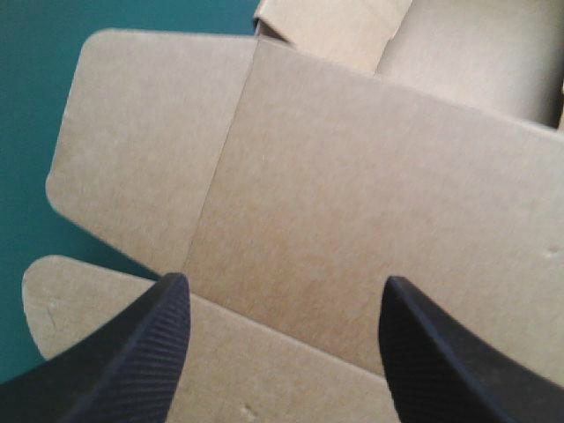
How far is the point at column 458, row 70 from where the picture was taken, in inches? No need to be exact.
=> Close to 14 in.
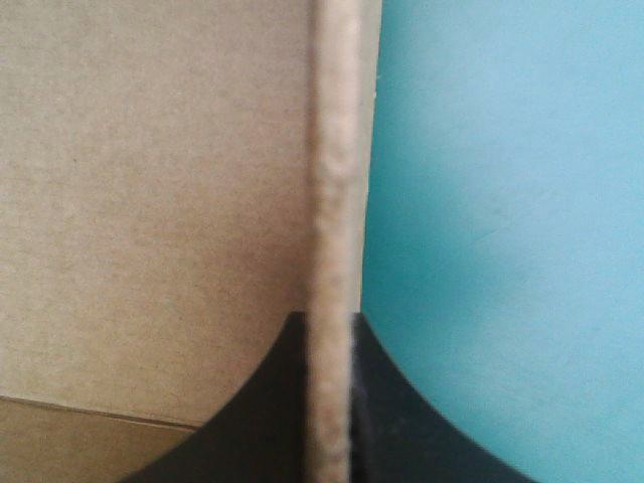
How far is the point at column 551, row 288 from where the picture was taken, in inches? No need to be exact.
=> Close to 7 in.
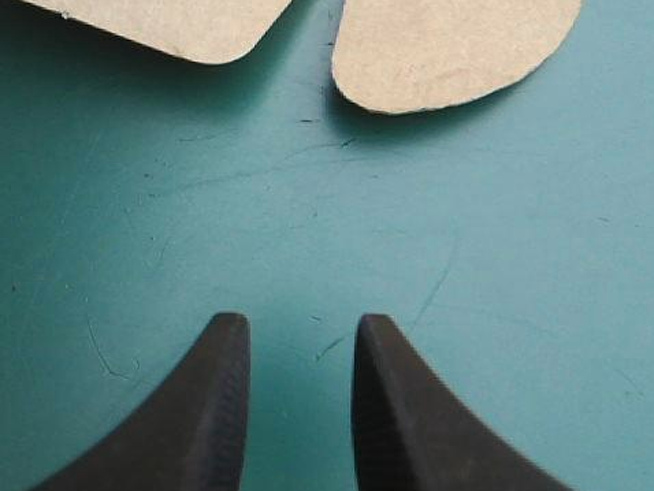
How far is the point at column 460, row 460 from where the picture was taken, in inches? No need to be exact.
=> Close to 3 in.
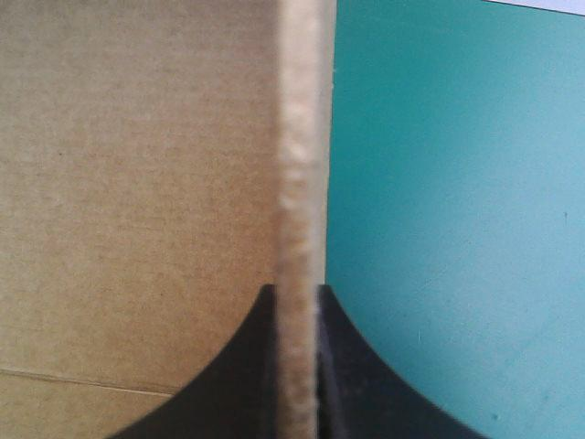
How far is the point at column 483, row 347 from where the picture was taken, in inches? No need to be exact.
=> Close to 14 in.
